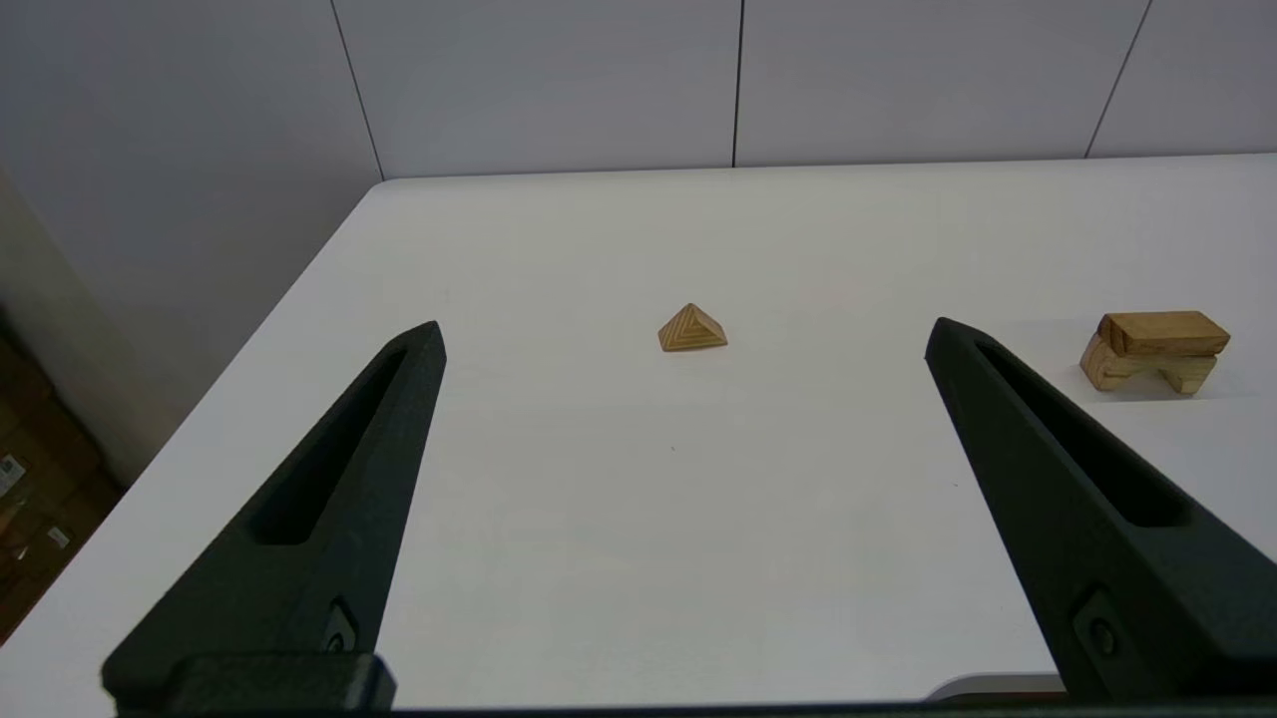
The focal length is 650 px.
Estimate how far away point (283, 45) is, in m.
0.638
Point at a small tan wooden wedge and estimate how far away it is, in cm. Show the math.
Location: (692, 328)
Opposite edges: (659, 330), (719, 324)
Size in the image = sqrt((719 - 659)^2 + (330 - 324)^2) = 60 px
Actual size: about 4.4 cm
Distance from the camera = focal length * actual size / size in the image = 650 * 4.4 / 60 = 47.7 cm
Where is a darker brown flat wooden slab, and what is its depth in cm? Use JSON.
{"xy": [1164, 333], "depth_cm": 39.2}
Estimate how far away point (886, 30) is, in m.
0.633
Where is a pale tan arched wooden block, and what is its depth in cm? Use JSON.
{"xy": [1133, 364], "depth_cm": 40.2}
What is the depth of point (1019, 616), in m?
0.303
